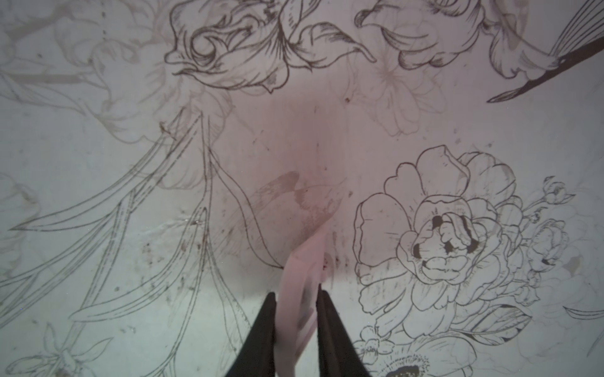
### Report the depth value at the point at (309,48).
3.9 inches.

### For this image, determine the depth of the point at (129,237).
3.9 inches.

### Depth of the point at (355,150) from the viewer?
4.2 inches.

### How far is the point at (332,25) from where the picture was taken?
3.9 inches.

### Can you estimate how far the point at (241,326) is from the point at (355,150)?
4.1 inches.

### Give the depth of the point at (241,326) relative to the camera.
4.4 inches.

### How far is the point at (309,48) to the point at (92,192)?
4.5 inches.

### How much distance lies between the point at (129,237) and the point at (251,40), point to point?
4.0 inches.

